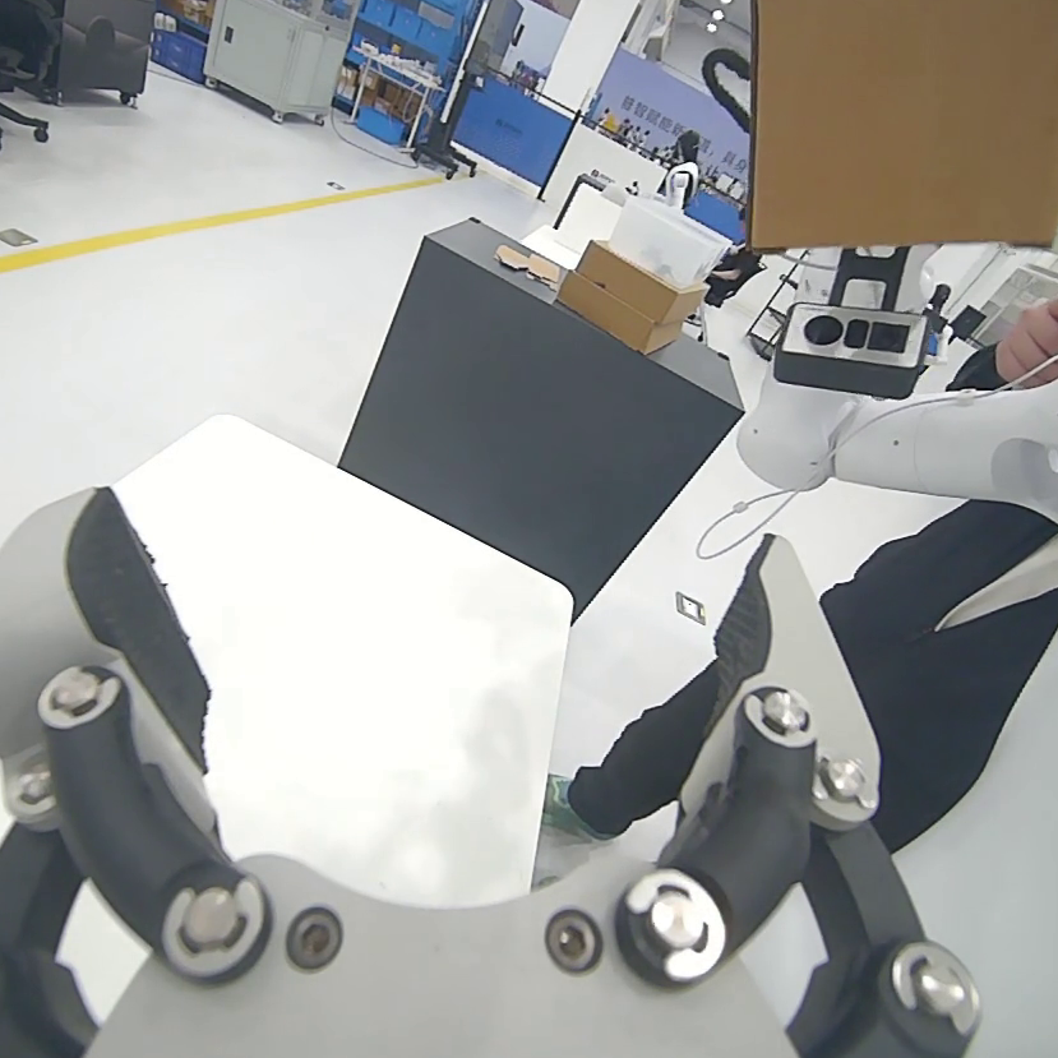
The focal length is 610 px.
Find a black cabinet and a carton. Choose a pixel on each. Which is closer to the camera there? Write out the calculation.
Black cabinet: at (534, 392), depth ≈ 127.5 cm
Carton: at (932, 75), depth ≈ 14.3 cm
Comparison: 14.3 < 127.5
Answer: carton
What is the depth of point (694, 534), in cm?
263.7
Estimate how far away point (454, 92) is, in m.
5.818
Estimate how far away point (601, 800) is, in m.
1.302
